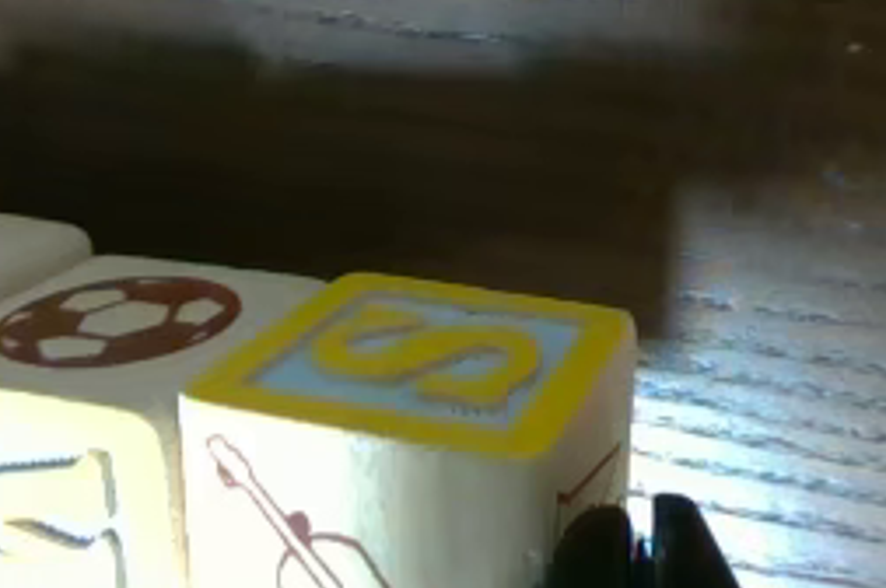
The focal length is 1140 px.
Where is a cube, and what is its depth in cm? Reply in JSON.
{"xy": [404, 432], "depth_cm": 8.6}
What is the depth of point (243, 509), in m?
0.089
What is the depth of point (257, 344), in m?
0.098
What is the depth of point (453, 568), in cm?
8.5
